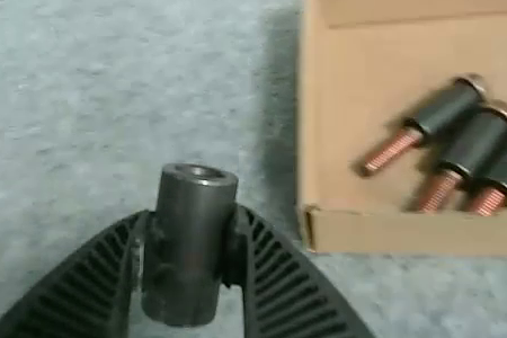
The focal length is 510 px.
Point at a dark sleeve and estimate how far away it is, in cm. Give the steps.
Pixel: (189, 249)
Endpoints: (170, 324), (201, 165)
Span in pixels = sqrt((201 - 170)**2 + (324 - 165)**2) = 162 px
Physical span ~ 3.9 cm
Distance from the camera = focal length * physical span / span in pixels = 510 * 3.9 / 162 = 12.3 cm
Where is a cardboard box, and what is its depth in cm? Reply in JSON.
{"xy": [372, 70], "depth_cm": 28.2}
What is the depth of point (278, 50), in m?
0.310
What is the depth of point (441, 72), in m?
0.272
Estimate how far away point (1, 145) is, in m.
0.304
